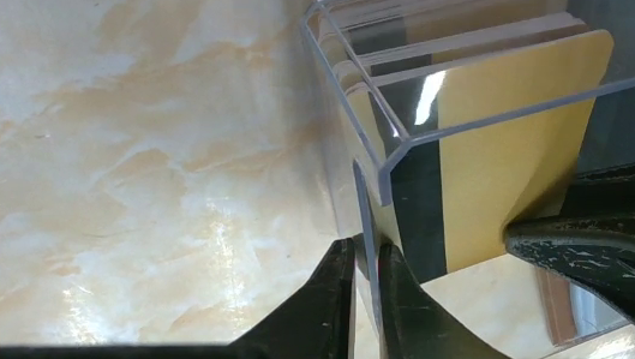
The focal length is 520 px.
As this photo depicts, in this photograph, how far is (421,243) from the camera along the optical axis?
0.485 feet

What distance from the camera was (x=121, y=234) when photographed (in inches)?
6.21

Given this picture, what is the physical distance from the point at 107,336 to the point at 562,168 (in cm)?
15.7

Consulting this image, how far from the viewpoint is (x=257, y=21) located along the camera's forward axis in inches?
5.00

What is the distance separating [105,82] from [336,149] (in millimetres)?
64

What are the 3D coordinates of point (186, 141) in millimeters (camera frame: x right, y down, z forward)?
(-35, -10, 143)

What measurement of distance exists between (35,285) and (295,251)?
0.261 feet

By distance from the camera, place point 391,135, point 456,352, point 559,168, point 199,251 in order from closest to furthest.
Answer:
point 456,352 < point 391,135 < point 559,168 < point 199,251

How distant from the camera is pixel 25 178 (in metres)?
0.14

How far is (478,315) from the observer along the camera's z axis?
0.798 ft

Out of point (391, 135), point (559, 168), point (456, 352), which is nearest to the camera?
point (456, 352)

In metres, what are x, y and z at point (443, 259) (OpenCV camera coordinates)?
(0.039, 0.025, 0.157)

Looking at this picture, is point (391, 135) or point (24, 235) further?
point (24, 235)

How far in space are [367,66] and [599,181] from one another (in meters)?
0.07

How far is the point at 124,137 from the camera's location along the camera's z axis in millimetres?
138

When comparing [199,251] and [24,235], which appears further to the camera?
[199,251]

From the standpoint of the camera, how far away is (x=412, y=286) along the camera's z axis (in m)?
0.11

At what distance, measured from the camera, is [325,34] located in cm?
12.4

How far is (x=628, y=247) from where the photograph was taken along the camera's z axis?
0.12 metres

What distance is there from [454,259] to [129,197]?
3.84 inches

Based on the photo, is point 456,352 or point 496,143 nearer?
point 456,352

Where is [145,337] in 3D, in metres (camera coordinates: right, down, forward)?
(-0.061, 0.057, 0.190)
